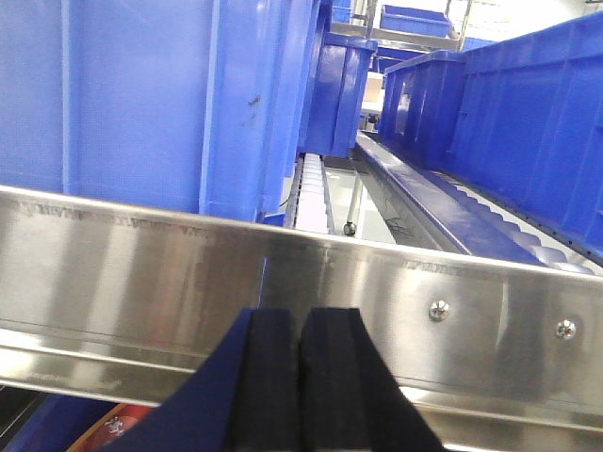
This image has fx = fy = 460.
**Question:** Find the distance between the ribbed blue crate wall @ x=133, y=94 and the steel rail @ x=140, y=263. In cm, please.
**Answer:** 8.1 cm

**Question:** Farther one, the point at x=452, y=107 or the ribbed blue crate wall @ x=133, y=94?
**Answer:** The point at x=452, y=107

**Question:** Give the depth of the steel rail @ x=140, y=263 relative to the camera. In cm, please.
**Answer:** 22.2 cm

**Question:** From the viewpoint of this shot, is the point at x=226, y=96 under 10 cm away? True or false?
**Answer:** False

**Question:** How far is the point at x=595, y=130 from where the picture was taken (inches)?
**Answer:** 13.5 in

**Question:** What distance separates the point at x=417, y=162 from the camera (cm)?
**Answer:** 69.5 cm

